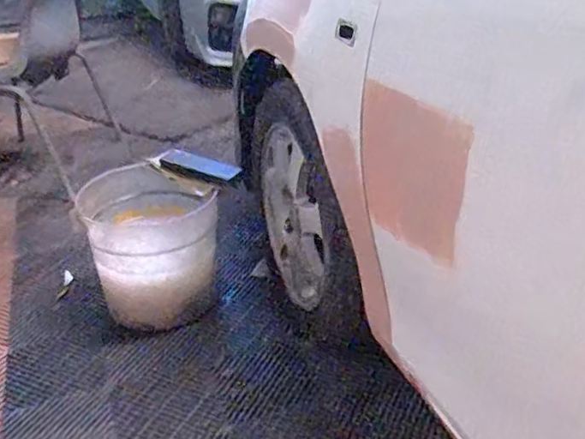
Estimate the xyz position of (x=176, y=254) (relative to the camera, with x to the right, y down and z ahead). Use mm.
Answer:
(-257, 77, 1339)

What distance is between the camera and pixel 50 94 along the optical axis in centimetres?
220.0

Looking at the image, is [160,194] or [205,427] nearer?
[205,427]

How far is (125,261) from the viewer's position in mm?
1328

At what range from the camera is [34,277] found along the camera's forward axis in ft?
5.399

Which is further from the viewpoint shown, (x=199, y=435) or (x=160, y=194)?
(x=160, y=194)

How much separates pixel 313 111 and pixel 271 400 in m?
0.602

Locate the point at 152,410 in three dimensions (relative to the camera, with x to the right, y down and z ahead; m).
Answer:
(-0.283, 0.384, 1.224)

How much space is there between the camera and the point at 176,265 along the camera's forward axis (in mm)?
1344

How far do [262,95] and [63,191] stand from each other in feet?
3.940

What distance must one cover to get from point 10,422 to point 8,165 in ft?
4.236

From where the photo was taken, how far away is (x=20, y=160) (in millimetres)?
2264

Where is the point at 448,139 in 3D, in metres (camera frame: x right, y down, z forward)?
(0.169, -0.087, 0.660)

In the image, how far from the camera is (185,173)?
4.933 feet

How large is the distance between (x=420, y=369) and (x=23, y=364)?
0.901 meters

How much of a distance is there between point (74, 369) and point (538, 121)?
42.61 inches

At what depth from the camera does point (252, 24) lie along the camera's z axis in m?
1.276

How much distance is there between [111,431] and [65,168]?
1440mm

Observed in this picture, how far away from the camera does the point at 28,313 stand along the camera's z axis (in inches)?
58.63

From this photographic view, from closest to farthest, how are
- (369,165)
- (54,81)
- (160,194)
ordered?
(369,165) → (160,194) → (54,81)

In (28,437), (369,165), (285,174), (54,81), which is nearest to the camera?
(369,165)

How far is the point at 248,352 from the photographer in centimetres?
133.5

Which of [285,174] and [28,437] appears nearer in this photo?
[28,437]
